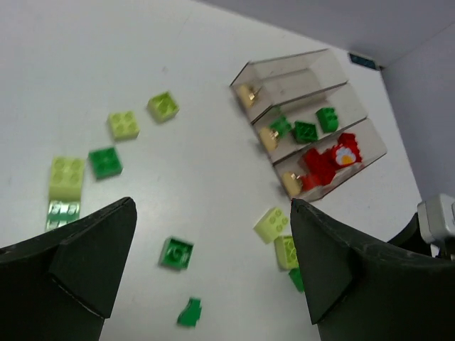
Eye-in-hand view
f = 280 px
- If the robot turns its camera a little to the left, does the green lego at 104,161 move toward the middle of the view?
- yes
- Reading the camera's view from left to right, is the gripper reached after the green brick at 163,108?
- yes
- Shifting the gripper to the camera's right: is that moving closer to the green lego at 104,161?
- no
